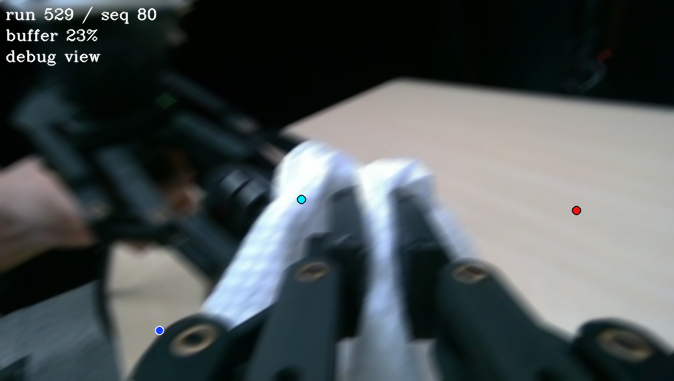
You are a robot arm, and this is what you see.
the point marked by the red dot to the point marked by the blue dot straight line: 365 mm
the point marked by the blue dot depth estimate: 276 mm
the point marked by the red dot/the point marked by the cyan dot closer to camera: the point marked by the cyan dot
